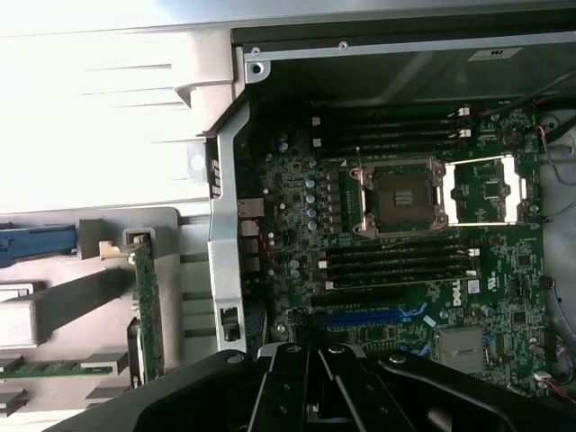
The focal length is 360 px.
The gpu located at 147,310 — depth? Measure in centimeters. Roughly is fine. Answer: 30
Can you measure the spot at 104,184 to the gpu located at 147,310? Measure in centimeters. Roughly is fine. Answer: 15
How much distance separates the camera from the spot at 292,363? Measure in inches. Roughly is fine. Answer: 4
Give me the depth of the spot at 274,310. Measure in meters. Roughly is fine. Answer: 0.36
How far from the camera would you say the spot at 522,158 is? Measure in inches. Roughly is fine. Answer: 14
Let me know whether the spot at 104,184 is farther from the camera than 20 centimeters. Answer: yes
